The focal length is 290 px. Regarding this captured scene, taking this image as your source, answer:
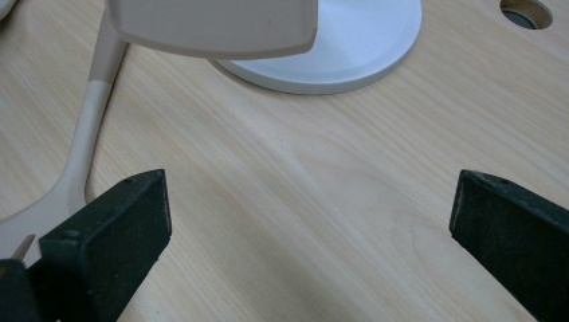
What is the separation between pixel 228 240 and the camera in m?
0.178

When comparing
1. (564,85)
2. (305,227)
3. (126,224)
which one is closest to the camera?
(126,224)

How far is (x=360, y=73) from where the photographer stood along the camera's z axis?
0.734 feet

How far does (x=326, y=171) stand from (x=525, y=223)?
13.5 cm

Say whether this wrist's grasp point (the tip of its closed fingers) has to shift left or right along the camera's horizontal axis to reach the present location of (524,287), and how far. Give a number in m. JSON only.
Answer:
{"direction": "right", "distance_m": 0.049}

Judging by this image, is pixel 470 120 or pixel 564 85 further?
pixel 564 85

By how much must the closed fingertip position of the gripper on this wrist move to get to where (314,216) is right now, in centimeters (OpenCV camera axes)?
(1.1, 2.9, 7.5)

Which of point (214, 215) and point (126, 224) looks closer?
point (126, 224)

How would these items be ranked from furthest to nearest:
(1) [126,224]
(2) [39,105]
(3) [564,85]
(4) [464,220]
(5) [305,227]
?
(3) [564,85]
(2) [39,105]
(5) [305,227]
(4) [464,220]
(1) [126,224]

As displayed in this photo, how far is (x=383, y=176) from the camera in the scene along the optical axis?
20.1cm

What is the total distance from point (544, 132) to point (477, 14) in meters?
0.131

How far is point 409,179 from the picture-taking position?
201 millimetres

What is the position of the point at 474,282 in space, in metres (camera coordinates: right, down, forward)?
(0.115, 0.074, 0.175)

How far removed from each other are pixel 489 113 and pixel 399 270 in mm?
149

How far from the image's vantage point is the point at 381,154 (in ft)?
0.682

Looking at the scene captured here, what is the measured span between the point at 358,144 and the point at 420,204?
0.058m

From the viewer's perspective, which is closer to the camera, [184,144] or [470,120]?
[184,144]

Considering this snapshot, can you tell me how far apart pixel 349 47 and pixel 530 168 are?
0.161 m

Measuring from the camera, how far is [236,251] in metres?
0.175

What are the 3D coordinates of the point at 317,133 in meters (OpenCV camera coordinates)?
(0.024, -0.020, 0.213)

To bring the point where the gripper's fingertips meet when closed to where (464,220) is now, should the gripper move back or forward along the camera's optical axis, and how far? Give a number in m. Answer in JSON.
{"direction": "back", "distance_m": 0.025}

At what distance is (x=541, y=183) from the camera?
0.205 meters

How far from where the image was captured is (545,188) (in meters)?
0.204

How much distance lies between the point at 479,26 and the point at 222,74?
0.798ft

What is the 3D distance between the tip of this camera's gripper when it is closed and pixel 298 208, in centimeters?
8.0

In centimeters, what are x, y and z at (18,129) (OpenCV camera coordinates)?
(-18.5, -2.2, 20.1)

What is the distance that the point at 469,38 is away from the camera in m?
0.264
